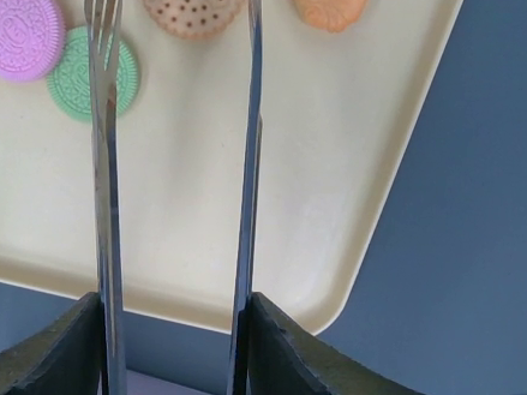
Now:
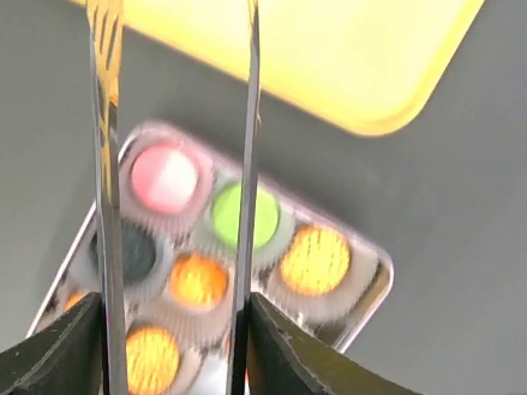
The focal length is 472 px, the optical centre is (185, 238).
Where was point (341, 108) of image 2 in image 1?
hidden
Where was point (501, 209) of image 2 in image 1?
[463, 377]
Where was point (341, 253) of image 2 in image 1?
out of view
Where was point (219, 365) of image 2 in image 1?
out of view
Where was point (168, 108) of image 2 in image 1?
hidden
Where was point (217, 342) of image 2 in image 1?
out of view
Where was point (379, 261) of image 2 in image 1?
out of view
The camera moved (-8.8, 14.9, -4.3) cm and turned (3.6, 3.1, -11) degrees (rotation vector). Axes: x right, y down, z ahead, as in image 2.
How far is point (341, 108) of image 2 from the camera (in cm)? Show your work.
Match in image 1: hidden, so can't triangulate
Depth ~ 30.8 cm
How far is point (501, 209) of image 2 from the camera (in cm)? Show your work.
Match in image 1: (463, 377)
Lens distortion: small
Corrected for the turn = (463, 377) rotated by (-3.6, -3.1, 11) degrees = (402, 454)
Parallax in y = 454 - 209 = 245 px
Pixels from centre = 454 - 238 = 216 px
Depth = (focal length * move down - pixels from centre * move ahead) / parallax = (472 * 14.9 - 216 * (-4.3)) / 245 = (7032.8 - (-928.8)) / 245 = 7961.6 / 245 = 32.5 cm
